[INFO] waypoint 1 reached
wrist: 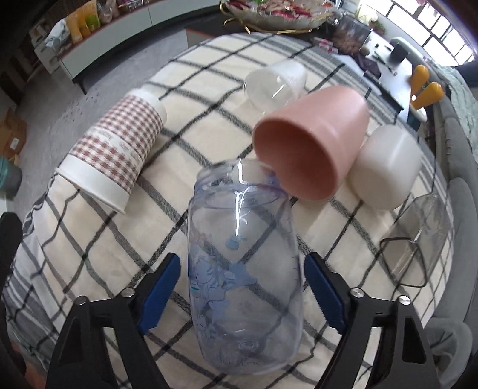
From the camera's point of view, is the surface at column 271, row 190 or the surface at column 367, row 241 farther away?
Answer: The surface at column 367, row 241 is deeper.
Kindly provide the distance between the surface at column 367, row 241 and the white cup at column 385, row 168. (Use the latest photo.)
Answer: Looks like 7.9 cm.
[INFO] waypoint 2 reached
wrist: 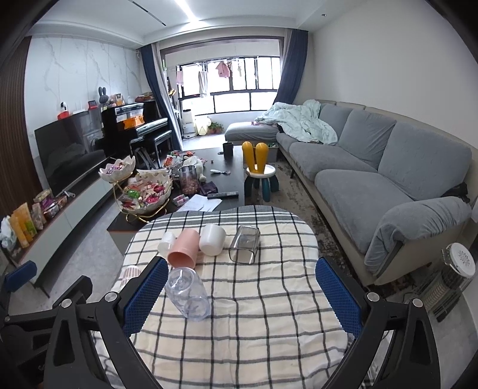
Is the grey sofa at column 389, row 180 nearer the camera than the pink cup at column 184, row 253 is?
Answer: No
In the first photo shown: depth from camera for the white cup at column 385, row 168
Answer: Approximately 11.3 cm.
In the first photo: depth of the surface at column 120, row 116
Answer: It's 10.1 cm away.
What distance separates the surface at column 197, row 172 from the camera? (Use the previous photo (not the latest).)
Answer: The depth is 15.4 cm.
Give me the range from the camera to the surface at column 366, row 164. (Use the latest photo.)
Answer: 126.8 cm or so.
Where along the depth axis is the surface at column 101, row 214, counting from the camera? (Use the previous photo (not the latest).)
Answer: About 13.9 cm from the camera.
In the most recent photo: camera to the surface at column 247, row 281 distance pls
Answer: Looks like 41.6 cm.
